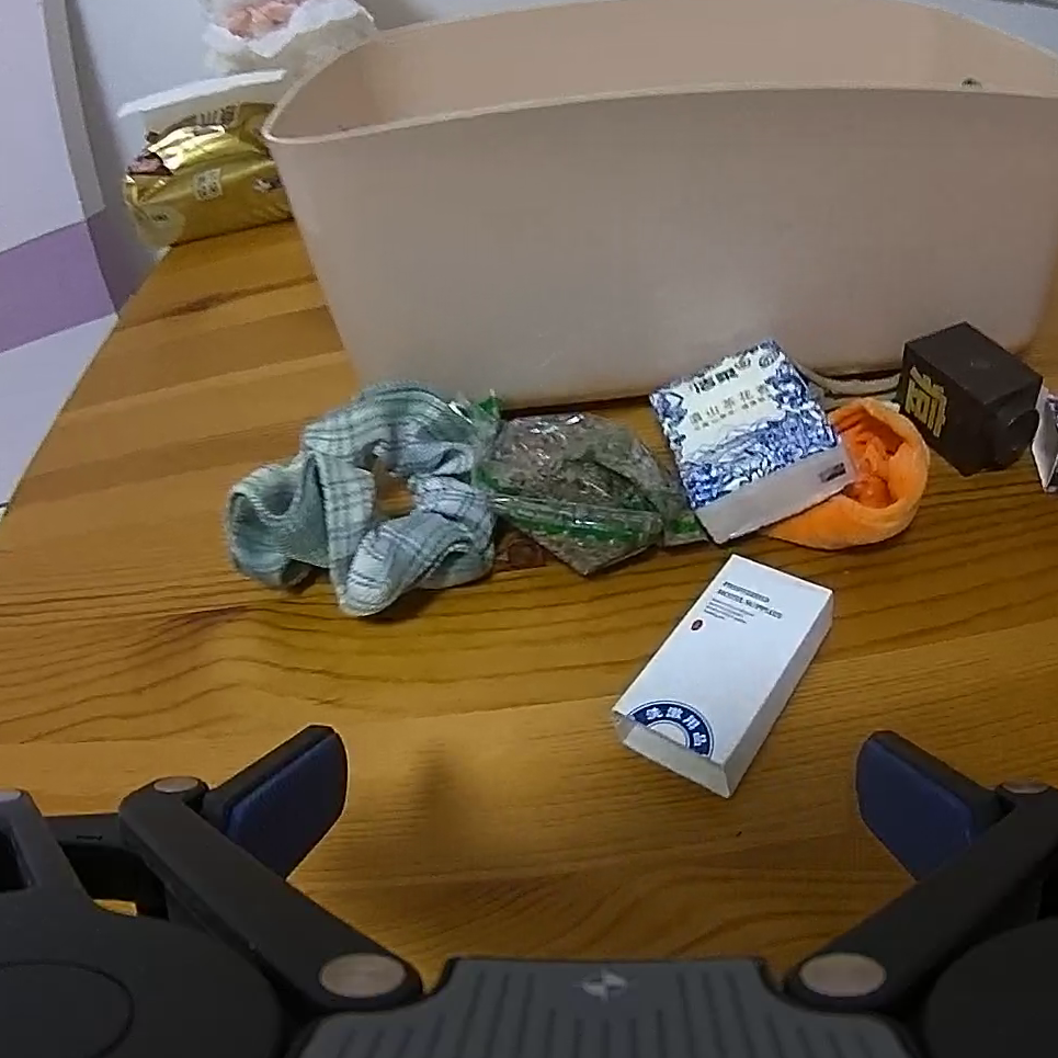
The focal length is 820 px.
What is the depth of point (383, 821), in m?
0.19
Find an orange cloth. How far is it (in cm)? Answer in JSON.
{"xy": [891, 462], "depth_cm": 22.8}
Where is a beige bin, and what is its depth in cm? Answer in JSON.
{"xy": [569, 198], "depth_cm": 22.9}
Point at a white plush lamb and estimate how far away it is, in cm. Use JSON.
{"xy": [276, 6], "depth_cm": 46.7}
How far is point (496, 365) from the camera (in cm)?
27.8
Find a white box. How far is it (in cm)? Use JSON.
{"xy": [709, 694], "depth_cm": 19.4}
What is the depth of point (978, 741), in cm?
19.2
